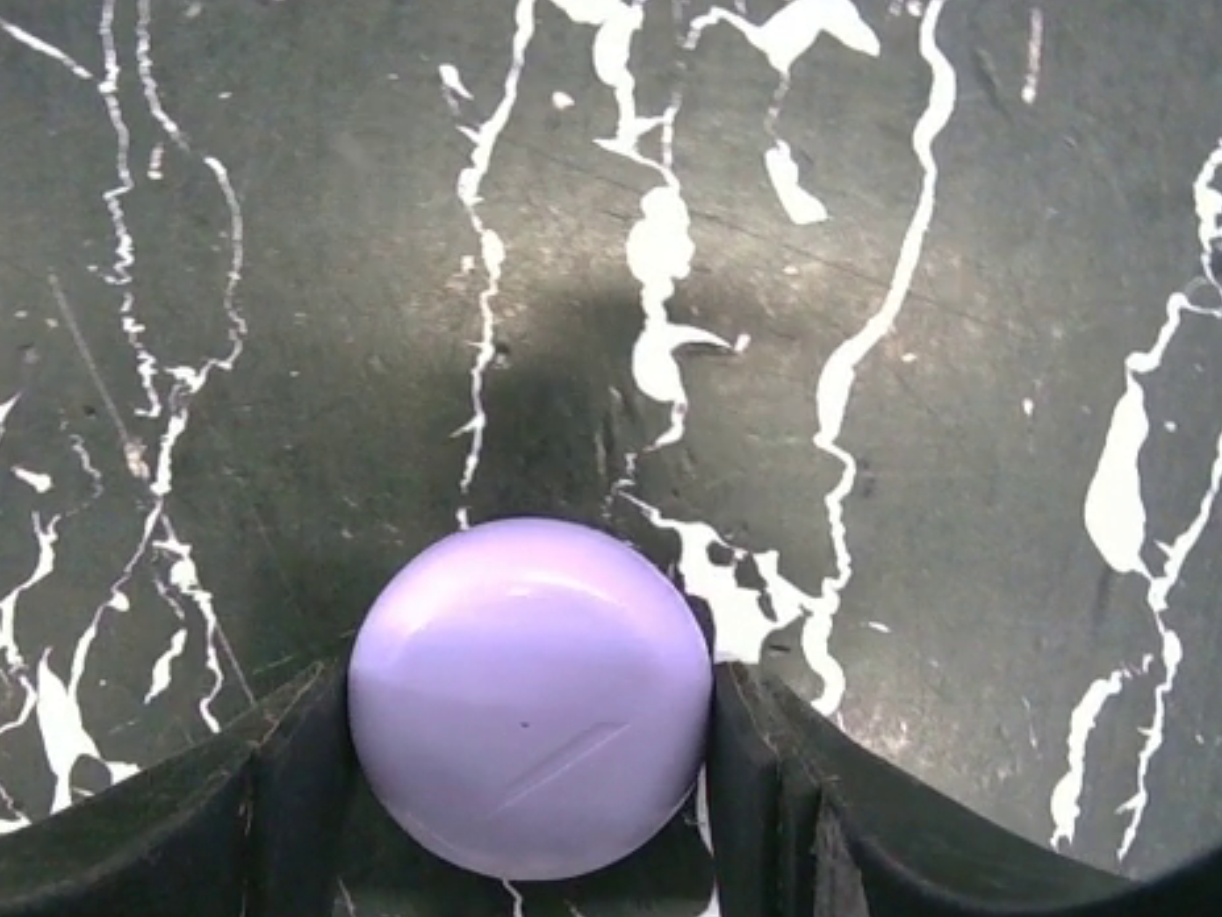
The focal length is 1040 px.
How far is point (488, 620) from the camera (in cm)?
13.0
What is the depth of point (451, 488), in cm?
14.8
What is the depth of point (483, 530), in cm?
13.7
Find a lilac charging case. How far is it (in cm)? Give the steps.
Pixel: (530, 731)
Endpoints: (530, 517), (530, 881)
Apparent size = 881 - 517 = 364 px
Real size ≈ 5.0 cm
Depth = focal length × real size / apparent size = 1040 × 5.0 / 364 = 14.3 cm
